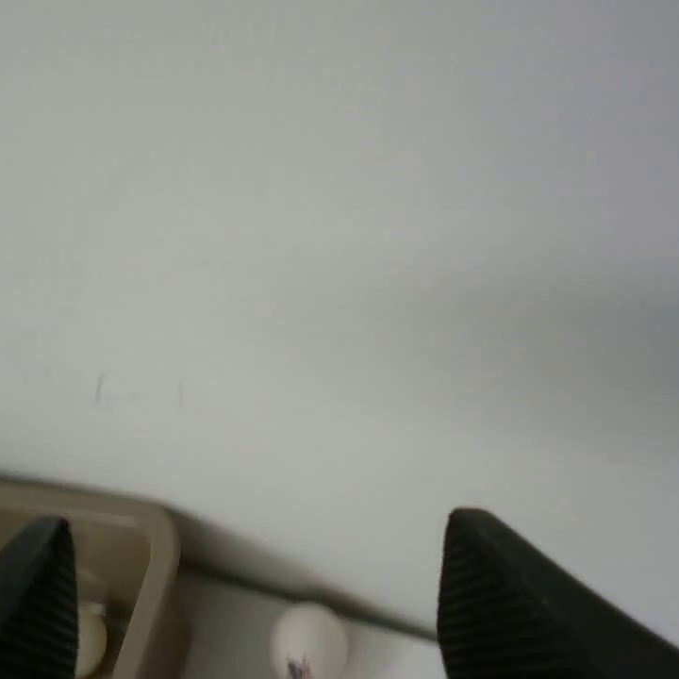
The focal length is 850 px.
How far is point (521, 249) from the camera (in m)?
0.17
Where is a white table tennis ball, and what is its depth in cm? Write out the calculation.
Pixel: (307, 647)
Endpoints: (271, 640), (347, 640)
Apparent size = 347 - 271 = 76 px
True size ~ 3.8 cm
Distance from the camera = focal length * true size / apparent size = 850 * 3.8 / 76 = 42.5 cm
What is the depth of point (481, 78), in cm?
13.9
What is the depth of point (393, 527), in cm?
33.6
